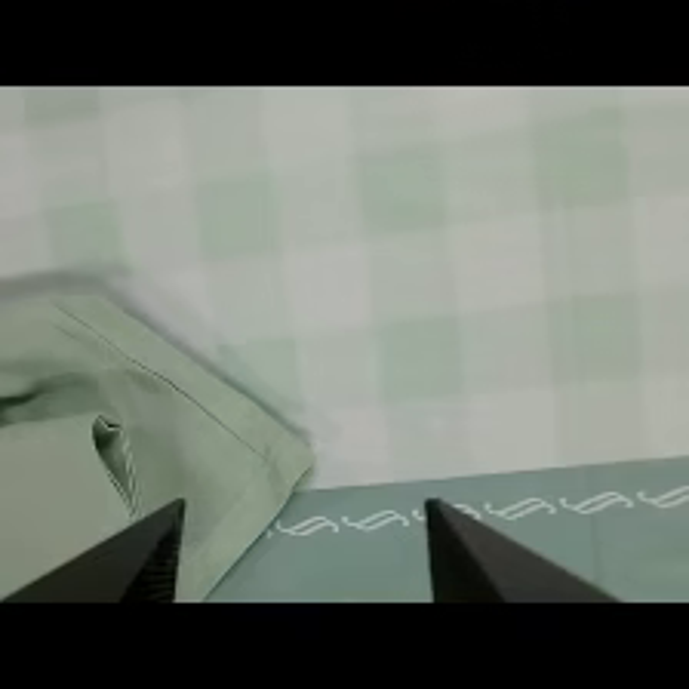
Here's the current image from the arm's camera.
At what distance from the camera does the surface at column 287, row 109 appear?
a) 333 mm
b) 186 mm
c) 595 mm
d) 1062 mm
a
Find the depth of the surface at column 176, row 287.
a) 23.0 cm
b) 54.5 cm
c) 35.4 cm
c
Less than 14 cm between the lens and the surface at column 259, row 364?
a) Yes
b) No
b
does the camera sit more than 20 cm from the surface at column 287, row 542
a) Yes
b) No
a
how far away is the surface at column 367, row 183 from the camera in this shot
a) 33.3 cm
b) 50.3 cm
a
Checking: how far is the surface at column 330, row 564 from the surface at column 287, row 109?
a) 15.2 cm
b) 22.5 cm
b
